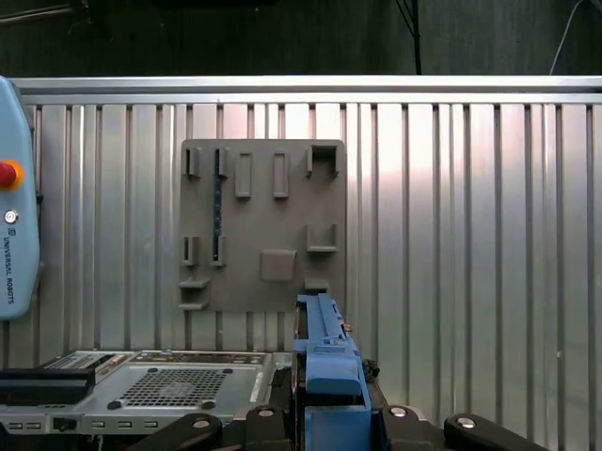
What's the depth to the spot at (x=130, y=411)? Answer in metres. 0.309 metres
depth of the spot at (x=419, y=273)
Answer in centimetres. 47.3 centimetres
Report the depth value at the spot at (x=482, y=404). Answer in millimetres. 471 millimetres
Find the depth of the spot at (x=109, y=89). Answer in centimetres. 47.9 centimetres
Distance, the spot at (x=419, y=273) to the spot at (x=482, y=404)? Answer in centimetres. 18.6 centimetres
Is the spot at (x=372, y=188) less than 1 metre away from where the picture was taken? Yes
